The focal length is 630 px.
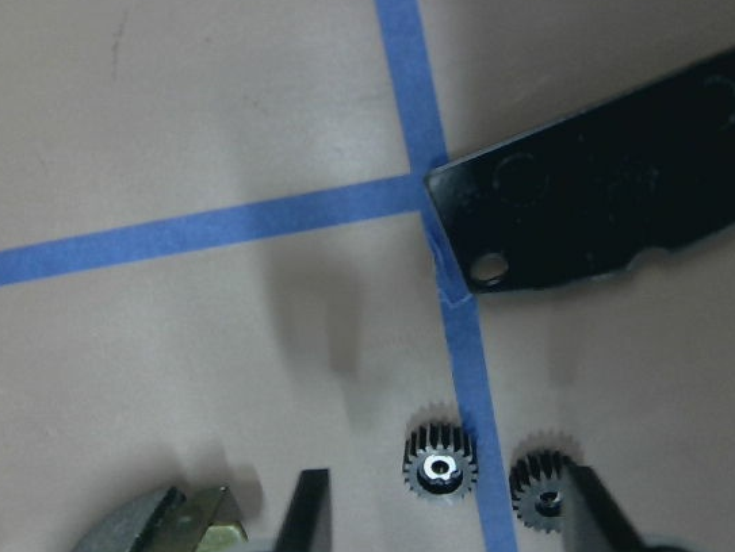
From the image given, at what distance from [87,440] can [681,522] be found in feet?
0.608

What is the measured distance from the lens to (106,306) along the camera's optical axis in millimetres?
184

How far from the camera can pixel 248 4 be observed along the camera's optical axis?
0.501 feet

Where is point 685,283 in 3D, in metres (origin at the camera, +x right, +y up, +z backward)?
(0.085, -0.002, -0.163)

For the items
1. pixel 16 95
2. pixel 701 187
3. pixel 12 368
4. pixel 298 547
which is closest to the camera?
pixel 298 547

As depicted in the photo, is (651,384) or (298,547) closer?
(298,547)

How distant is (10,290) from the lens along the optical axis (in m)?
0.186

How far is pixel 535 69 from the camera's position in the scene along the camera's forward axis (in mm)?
150

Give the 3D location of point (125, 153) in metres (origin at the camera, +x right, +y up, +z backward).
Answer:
(-0.064, 0.032, -0.168)

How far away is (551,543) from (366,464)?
0.064 m

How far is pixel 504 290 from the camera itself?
0.160 m

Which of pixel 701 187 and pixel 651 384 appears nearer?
pixel 701 187

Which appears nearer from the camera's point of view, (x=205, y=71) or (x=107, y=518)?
(x=205, y=71)

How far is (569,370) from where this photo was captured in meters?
0.175

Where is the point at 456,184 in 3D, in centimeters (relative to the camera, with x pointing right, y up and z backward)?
(2.2, 2.2, -15.2)

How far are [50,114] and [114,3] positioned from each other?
3.4cm

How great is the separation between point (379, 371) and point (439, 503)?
0.048 metres

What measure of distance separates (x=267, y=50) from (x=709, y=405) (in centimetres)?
15.4

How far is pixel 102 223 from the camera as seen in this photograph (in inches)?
6.92

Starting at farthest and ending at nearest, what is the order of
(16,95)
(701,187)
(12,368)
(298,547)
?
(12,368) > (16,95) > (701,187) > (298,547)

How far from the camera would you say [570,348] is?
0.173 m

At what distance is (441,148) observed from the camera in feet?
0.521

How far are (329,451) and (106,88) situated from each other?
119 mm
